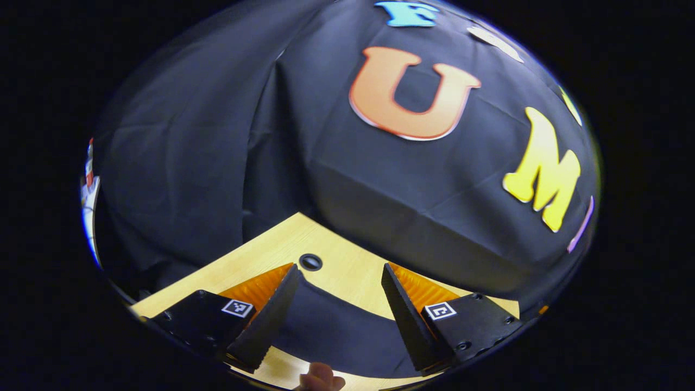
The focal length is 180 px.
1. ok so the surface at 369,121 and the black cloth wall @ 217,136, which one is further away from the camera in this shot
The black cloth wall @ 217,136.
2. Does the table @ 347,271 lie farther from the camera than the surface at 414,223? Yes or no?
No.
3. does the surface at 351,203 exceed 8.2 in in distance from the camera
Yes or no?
Yes.
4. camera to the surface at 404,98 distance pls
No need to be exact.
Around 24 cm.
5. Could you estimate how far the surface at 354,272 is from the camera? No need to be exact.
Around 26 cm.
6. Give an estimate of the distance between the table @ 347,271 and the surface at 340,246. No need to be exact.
Around 6 cm.
